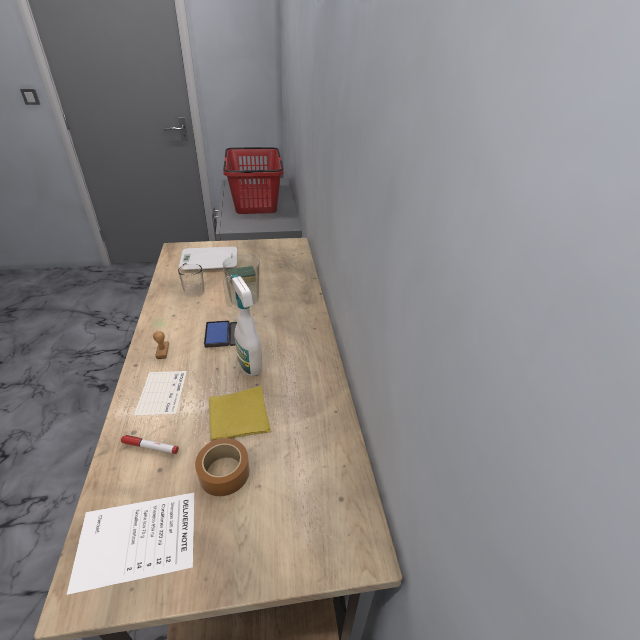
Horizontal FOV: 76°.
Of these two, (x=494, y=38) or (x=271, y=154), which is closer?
(x=494, y=38)

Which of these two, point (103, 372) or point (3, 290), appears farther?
point (3, 290)

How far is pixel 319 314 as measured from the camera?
1373mm

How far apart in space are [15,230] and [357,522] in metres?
3.340

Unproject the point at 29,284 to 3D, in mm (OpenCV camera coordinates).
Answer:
(-2139, -261, 3002)

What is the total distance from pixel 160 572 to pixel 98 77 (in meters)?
2.854

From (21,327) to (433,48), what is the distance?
2967 mm

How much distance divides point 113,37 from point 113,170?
31.30 inches

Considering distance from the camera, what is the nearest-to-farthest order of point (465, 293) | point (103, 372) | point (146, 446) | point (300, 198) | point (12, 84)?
point (465, 293) < point (146, 446) < point (300, 198) < point (103, 372) < point (12, 84)

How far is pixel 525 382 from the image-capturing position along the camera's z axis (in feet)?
1.175

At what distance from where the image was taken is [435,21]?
1.579 feet

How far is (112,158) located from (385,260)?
9.086 ft

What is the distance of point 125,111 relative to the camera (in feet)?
8.679

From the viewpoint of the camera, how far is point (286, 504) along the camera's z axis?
843mm

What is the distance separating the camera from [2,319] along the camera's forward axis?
266.6 centimetres

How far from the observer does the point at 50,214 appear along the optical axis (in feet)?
9.700

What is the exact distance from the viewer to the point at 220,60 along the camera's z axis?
2.552 metres

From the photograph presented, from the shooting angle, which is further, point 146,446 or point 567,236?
point 146,446

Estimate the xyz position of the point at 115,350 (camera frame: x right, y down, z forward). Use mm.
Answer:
(-1236, 184, 2463)

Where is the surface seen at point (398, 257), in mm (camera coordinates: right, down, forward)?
(128, -102, 662)

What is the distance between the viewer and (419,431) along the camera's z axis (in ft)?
2.035

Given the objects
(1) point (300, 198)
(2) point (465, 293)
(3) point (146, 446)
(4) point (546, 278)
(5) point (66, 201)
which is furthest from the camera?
(5) point (66, 201)

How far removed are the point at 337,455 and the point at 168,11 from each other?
2.715 metres
